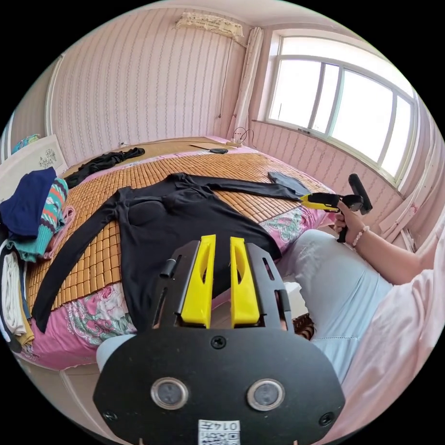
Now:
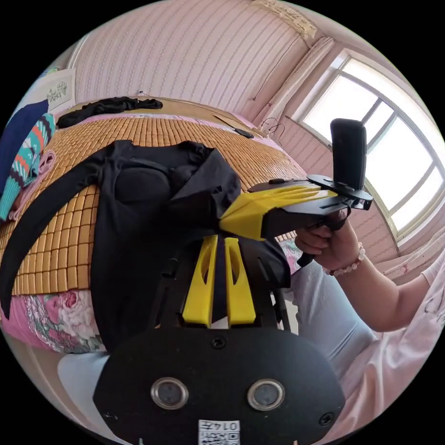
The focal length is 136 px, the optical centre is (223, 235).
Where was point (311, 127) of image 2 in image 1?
[277, 120]
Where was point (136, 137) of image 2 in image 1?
[132, 183]
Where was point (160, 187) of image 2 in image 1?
[159, 210]
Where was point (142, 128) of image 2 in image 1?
[135, 174]
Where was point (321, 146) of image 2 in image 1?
[292, 133]
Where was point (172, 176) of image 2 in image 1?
[165, 201]
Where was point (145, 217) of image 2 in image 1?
[153, 230]
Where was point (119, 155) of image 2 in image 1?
[125, 198]
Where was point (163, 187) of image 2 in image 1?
[161, 209]
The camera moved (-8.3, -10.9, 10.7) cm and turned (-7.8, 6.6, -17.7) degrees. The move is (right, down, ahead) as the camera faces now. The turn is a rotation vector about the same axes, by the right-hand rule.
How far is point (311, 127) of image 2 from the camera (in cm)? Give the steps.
Match in image 1: (277, 120)
Lens distortion: too large to triangulate
Depth by eye ~ 149.8 cm
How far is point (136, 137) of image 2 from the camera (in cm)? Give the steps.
Match in image 1: (132, 183)
Lens distortion: too large to triangulate
Depth by eye ~ 44.3 cm
